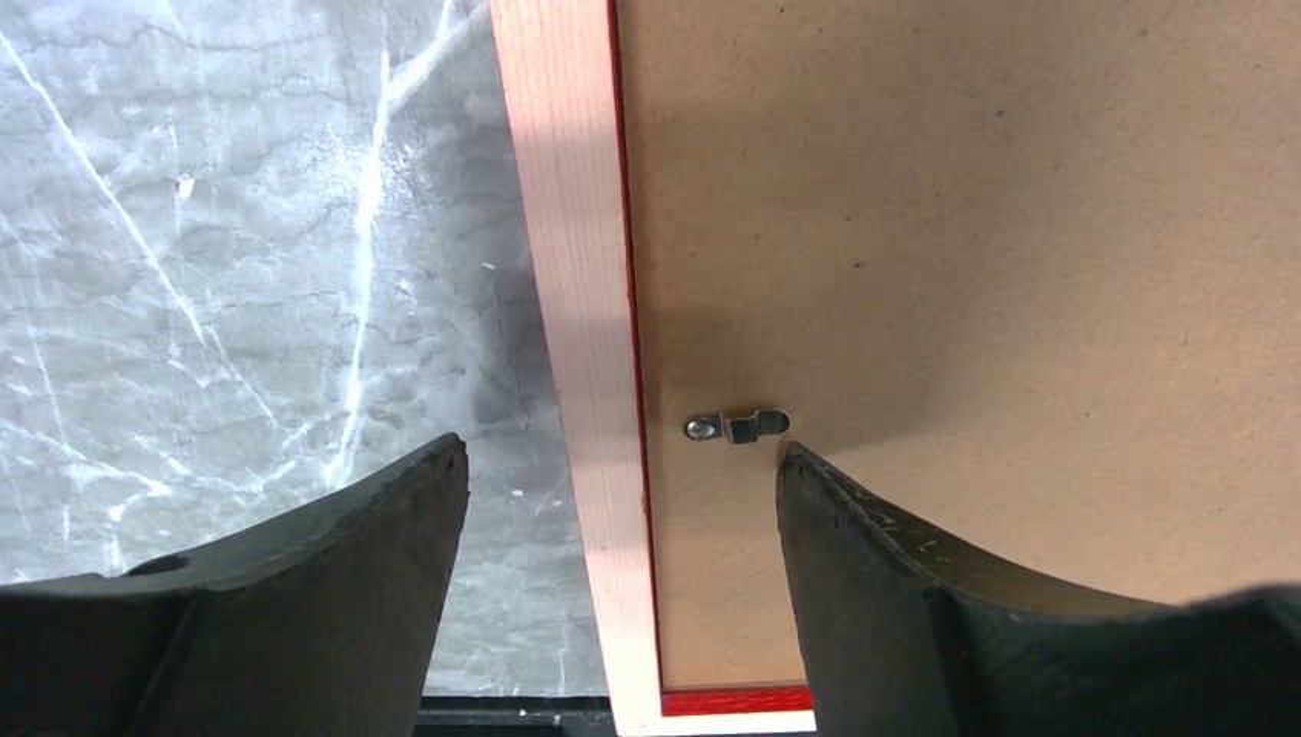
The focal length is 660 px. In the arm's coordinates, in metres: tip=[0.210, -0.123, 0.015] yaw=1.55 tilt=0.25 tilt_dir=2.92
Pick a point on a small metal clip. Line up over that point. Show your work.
Small metal clip: pixel (706, 426)
Spot straight below the gripper: (621, 450)
Gap right in the picture ~ 0.019 m
Gap up in the picture ~ 0.007 m
Picture right, in the arm's axes = (cos(yaw), sin(yaw)) = (cos(1.55), sin(1.55)) = (0.021, 1.000)
Picture up, in the arm's axes = (-sin(yaw), cos(yaw)) = (-1.000, 0.021)
Move = gap right * picture right + gap up * picture up = 0.019 * (0.021, 1.000) + 0.007 * (-1.000, 0.021) = (-0.007, 0.019) m
Target = tip + move = (0.210, -0.123) + (-0.007, 0.019) = (0.203, -0.104) m
Length of the move = sqrt((-0.007)**2 + 0.019**2) = 0.02025 m
Lined up before the move (within 0.02 m)? 0.02025 >= 0.02, so no
